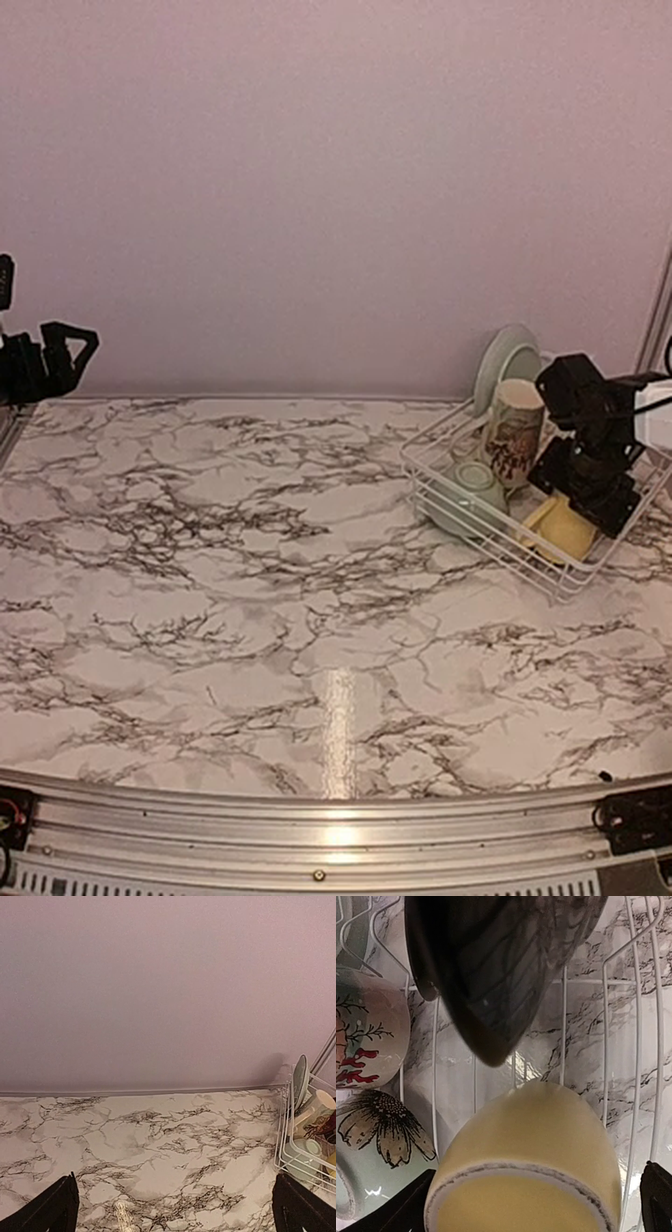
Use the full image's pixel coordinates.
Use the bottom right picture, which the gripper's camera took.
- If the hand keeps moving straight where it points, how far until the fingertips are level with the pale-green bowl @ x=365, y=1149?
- 0.027 m.
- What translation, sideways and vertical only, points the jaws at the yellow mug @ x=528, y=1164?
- You'd go 0.003 m to the left and 0.036 m up.
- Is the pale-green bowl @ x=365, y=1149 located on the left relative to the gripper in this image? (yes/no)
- yes
